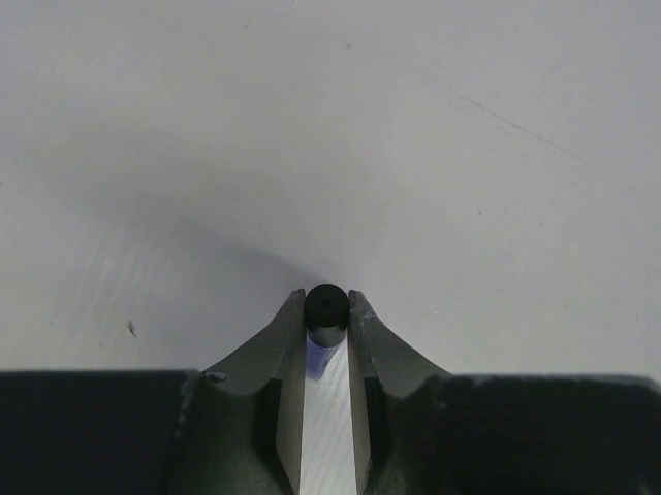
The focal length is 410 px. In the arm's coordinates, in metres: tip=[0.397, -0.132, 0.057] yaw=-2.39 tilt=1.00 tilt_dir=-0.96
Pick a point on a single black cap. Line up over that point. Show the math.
Single black cap: at (327, 307)
Spot straight below the gripper: (328, 300)
Error right in the image ~ -0.003 m
Error up in the image ~ -0.002 m
Image right, in the arm's axes = (cos(yaw), sin(yaw)) = (cos(-2.39), sin(-2.39)) = (-0.731, -0.683)
Image up, in the arm's axes = (-sin(yaw), cos(yaw)) = (0.683, -0.731)
Move = error right * image right + error up * image up = -0.003 * (-0.731, -0.683) + (-0.002) * (0.683, -0.731) = (0.001, 0.004) m
Goal = tip + move = (0.397, -0.132) + (0.001, 0.004) = (0.398, -0.128) m
Distance to move = sqrt(0.001**2 + 0.004**2) = 0.004 m
Lined up to begin with (within 0.02 m)? 0.004 < 0.02, so yes
